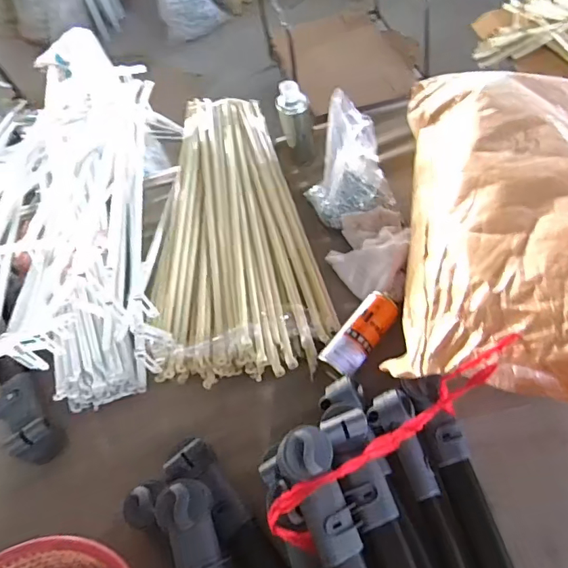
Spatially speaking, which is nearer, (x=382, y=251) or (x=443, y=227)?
(x=443, y=227)

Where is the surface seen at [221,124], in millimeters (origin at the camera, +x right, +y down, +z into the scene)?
(-128, -364, 1102)

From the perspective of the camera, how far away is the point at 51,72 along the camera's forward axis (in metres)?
1.479

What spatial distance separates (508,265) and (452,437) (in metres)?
0.271

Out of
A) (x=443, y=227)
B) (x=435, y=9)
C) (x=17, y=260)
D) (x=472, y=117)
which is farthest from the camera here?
(x=435, y=9)

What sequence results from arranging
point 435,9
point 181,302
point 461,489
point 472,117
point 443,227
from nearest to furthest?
point 461,489 < point 443,227 < point 472,117 < point 181,302 < point 435,9

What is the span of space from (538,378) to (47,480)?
804 millimetres

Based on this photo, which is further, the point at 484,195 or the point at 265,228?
the point at 265,228

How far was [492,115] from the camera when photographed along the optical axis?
0.785m

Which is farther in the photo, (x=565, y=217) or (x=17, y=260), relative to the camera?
(x=17, y=260)

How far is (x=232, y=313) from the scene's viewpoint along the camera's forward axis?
2.832ft

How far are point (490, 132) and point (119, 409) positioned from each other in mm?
802

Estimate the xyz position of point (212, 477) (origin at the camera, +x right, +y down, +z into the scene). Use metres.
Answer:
(-0.097, 0.289, 0.730)

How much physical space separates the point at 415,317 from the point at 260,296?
292mm

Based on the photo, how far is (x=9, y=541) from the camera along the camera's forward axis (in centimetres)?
79.4

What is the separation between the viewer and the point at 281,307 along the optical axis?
0.854 m

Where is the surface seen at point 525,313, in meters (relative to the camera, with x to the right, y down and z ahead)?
(0.316, 0.038, 0.563)

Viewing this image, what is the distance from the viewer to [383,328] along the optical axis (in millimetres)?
788

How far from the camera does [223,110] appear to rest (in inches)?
44.17

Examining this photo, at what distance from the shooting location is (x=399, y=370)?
68.5 centimetres

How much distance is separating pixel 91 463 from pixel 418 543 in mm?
547

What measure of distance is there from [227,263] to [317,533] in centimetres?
50.6

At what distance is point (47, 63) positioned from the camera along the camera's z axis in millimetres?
1495
